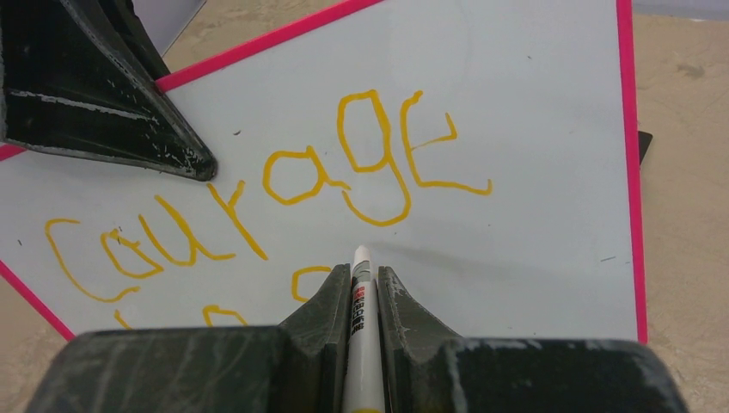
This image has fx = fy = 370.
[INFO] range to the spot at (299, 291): 21.9 cm
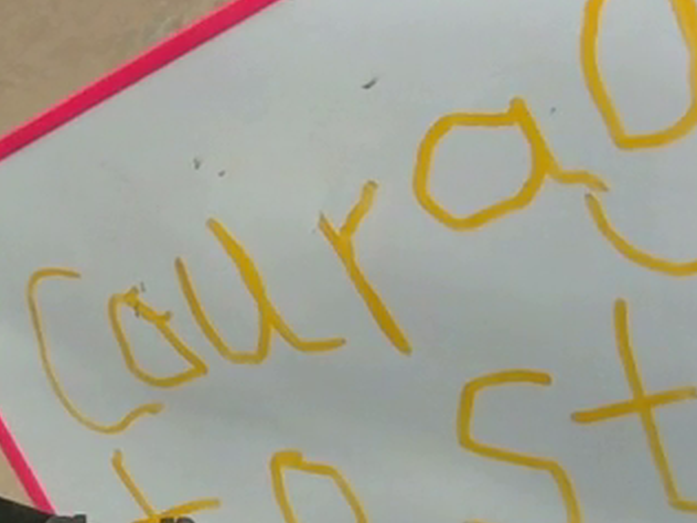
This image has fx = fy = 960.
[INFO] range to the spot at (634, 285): 25.6 cm
